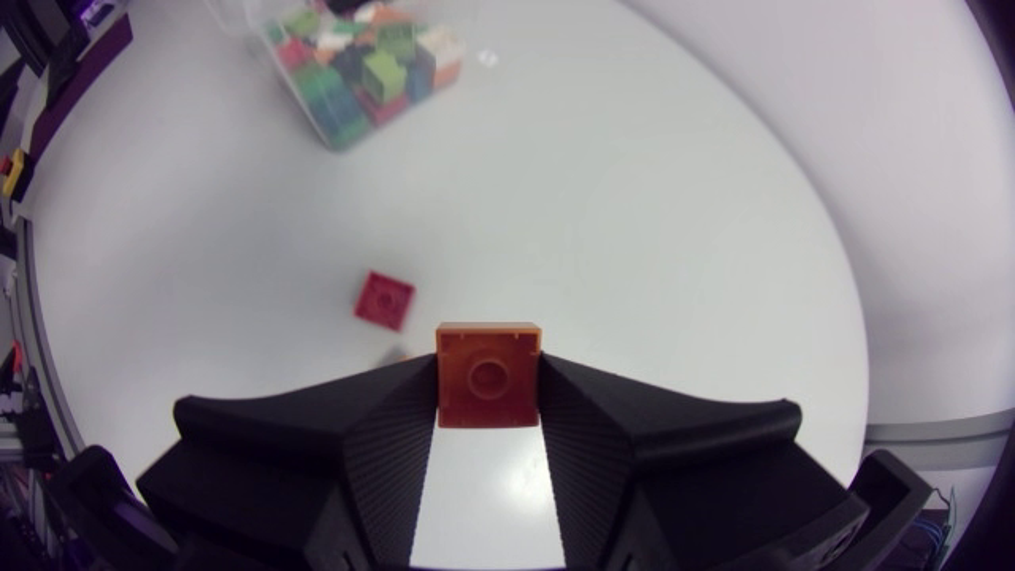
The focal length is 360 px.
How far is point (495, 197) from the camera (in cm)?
27.2
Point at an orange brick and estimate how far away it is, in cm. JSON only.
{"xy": [487, 389], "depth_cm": 10.2}
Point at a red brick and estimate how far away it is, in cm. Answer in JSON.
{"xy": [383, 297], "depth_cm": 22.2}
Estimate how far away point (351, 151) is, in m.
0.27
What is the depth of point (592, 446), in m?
0.06
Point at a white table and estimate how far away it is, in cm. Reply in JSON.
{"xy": [682, 238], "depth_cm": 28.7}
